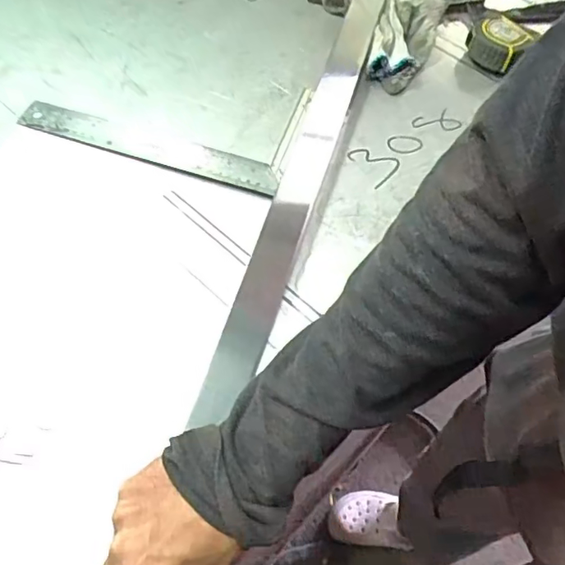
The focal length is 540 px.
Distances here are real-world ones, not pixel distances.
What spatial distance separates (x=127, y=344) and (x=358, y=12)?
0.455 m

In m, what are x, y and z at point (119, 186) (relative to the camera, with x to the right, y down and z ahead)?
(-0.170, -0.100, 0.567)

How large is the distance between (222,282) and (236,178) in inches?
4.35

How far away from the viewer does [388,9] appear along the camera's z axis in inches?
25.23

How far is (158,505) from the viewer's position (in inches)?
13.42

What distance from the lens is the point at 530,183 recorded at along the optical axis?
266mm

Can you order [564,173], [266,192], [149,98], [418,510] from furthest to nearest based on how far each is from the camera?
[418,510] > [149,98] > [266,192] > [564,173]

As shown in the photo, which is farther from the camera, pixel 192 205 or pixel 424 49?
pixel 424 49

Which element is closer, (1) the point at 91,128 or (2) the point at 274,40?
(1) the point at 91,128

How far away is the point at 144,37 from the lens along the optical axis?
628mm

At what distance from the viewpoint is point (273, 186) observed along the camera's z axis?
53.6cm

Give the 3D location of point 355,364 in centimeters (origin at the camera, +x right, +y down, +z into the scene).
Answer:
(4.3, 4.8, 32.1)

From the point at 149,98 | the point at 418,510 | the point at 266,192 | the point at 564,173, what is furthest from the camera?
the point at 418,510

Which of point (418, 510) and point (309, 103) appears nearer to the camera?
point (309, 103)

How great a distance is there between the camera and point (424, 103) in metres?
0.609

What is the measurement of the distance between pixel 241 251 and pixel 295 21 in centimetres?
34.7

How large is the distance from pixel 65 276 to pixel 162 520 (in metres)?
0.353

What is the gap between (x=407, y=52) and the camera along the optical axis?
60.9cm

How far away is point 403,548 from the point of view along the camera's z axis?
1.082 m

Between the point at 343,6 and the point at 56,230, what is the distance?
0.433m

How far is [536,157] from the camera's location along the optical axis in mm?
261

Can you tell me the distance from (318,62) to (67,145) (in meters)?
0.304

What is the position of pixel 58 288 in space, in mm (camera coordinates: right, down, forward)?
(-251, 7, 607)
